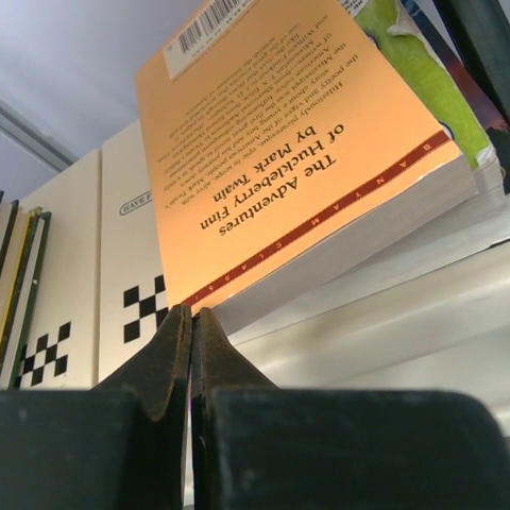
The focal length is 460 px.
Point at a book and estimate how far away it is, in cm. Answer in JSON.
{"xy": [303, 170], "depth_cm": 15.0}
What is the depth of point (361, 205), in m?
0.131
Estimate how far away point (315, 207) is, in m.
0.141
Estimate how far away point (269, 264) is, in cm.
14.4
